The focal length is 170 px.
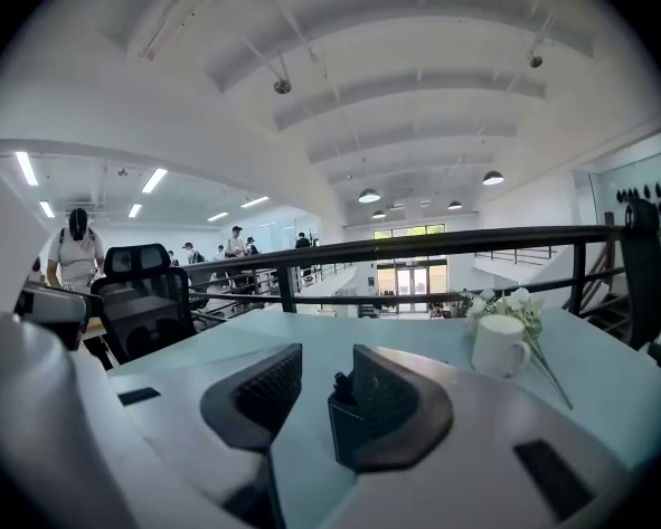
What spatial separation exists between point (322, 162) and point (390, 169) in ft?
7.342

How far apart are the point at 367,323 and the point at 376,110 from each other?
4306 mm

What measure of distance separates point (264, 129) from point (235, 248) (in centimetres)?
282.0

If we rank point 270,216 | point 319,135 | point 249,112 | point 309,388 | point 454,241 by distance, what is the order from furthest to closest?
point 270,216, point 319,135, point 249,112, point 454,241, point 309,388

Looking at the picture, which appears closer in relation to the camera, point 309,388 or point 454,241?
point 309,388

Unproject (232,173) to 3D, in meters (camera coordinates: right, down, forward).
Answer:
(-1.526, -1.404, 2.190)

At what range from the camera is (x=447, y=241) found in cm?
51.1

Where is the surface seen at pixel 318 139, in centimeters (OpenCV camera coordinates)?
(-30.1, -324.5, 374.2)

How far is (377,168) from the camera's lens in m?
5.046

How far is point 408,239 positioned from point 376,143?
15.148 feet

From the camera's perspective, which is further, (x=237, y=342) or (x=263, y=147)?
(x=263, y=147)

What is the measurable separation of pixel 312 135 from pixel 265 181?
6.285ft

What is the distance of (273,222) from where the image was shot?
559.4cm

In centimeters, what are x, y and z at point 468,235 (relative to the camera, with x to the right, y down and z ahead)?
(47.6, -9.7, 48.9)

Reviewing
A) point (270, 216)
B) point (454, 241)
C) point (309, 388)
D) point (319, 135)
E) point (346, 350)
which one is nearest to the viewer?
point (309, 388)

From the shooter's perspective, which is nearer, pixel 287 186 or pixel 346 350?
pixel 346 350

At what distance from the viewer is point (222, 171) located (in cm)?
201.2

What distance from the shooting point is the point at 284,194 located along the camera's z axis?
354.5 centimetres

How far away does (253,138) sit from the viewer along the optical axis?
255.7cm

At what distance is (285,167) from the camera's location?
141.34 inches

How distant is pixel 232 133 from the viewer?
2092 mm

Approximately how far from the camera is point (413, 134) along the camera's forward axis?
348.0cm

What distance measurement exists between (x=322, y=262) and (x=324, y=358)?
1.267ft
